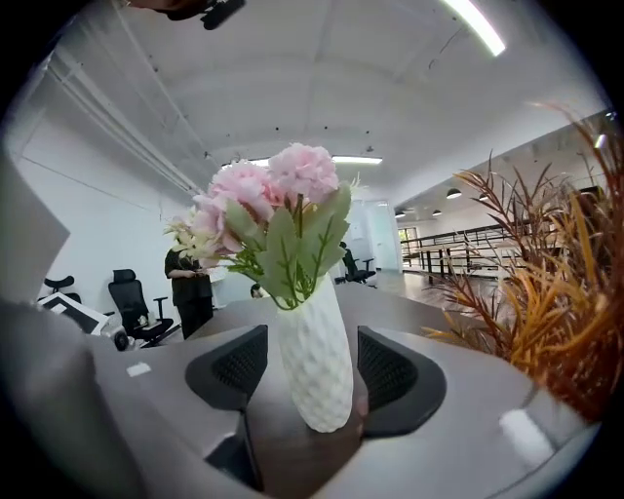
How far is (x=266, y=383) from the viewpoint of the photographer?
220 millimetres

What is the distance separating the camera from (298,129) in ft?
8.32

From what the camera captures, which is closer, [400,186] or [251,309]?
[251,309]

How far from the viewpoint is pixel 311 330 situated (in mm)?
134

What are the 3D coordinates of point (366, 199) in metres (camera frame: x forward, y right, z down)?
(3.955, 1.541, -1.529)

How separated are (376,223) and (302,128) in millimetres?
3108

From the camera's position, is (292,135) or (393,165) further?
(393,165)

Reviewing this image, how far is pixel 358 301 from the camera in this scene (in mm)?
612

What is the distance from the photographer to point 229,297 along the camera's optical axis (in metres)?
3.29

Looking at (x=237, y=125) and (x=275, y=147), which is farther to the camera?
(x=275, y=147)

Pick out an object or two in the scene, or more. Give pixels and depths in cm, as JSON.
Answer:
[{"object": "dimpled white vase", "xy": [313, 335], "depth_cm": 13.4}]

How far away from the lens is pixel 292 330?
0.14 m

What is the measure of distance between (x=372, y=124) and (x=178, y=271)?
4319mm

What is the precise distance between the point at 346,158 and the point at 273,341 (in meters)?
3.16

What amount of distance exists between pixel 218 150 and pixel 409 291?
187.21 inches

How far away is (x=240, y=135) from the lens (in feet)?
7.72

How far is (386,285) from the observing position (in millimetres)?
3093

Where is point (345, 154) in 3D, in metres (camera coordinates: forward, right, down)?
(3.366, 0.860, -2.553)
